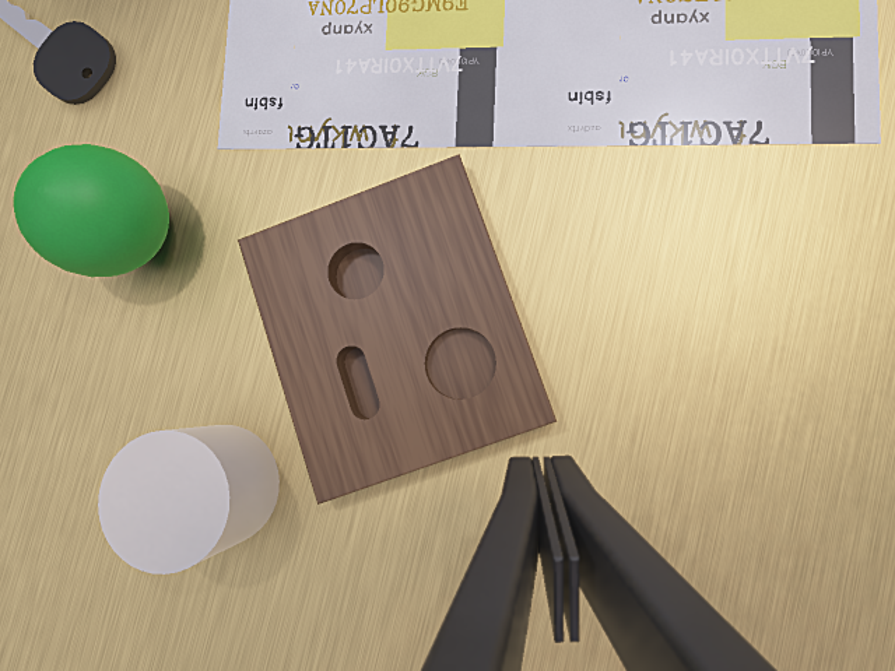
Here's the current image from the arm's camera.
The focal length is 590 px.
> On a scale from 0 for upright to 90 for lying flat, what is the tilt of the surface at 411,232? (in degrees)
90°.
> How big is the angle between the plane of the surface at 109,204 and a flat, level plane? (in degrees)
50°.
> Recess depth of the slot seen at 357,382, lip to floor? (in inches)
0.3 in.
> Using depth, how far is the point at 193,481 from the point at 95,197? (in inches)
3.3 in.
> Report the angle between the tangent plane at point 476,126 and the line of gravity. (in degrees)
90°.
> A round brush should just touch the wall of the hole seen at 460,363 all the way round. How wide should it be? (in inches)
0.8 in.
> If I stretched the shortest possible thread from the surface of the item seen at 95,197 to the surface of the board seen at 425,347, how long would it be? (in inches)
0.9 in.
